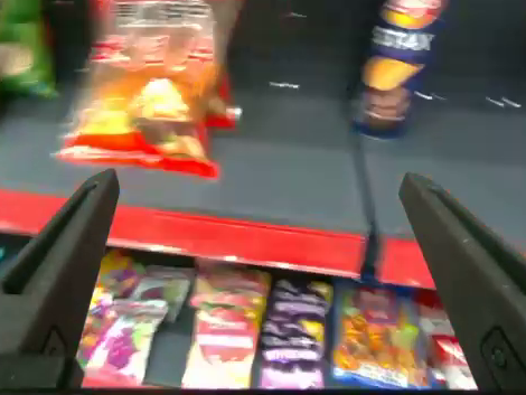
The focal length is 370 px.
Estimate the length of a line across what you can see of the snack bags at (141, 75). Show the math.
Physical size ≈ 15.3 cm
Edge pixels: (90, 68), (215, 85)
Apparent size = √((215 - 90)² + (85 - 68)²) = 126 px
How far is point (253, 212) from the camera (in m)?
0.354
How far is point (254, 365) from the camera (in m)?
0.647
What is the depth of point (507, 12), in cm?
46.8
